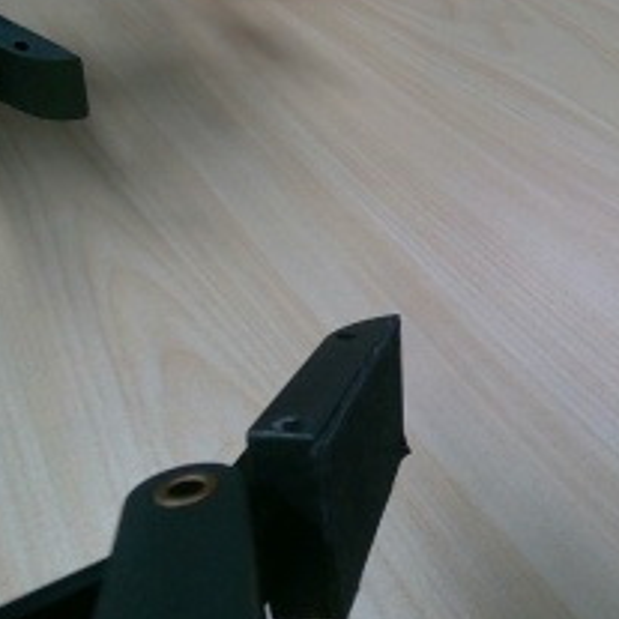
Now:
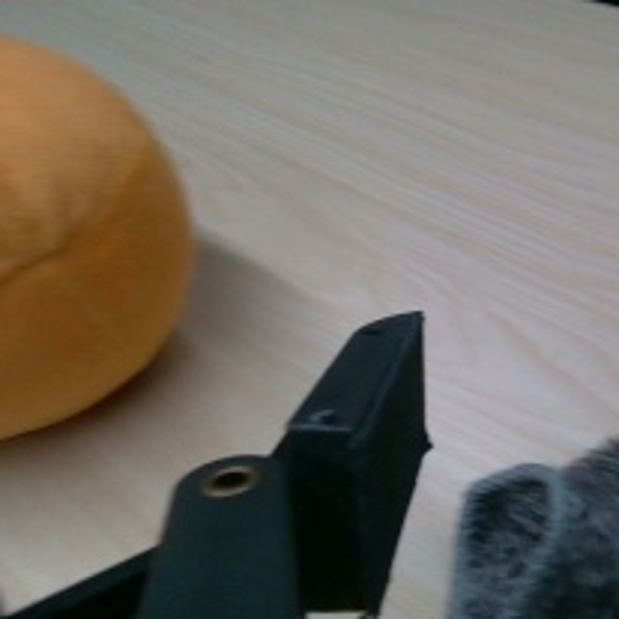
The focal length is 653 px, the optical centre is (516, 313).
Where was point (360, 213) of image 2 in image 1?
out of view
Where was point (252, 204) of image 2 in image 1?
[543, 37]
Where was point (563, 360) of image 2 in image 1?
out of view
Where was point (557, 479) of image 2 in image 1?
out of view
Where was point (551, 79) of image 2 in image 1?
out of view
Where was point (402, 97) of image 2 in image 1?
out of view
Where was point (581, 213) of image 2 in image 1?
out of view
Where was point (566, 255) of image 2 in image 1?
out of view
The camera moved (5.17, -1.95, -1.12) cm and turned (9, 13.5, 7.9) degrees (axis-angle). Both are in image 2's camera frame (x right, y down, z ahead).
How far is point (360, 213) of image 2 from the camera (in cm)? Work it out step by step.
Match in image 1: out of view, so can't triangulate
Depth by eye ~ 28.9 cm
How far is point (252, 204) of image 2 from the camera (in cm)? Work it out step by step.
Match in image 1: (543, 37)
Lens distortion: small
Without the rotation = (543, 37) rotated by (-9, -13.5, -7.9) degrees = (360, 156)
Parallax in x = 360 - 252 = 108 px
Pixels from centre = 360 - 516 = -156 px
Depth = (focal length * move right - pixels from centre * move ahead) / parallax = (653 * 5.17 - (-156) * (-1.12)) / 108 = (3376.01 - 174.72) / 108 = 3201.29 / 108 = 29.6 cm
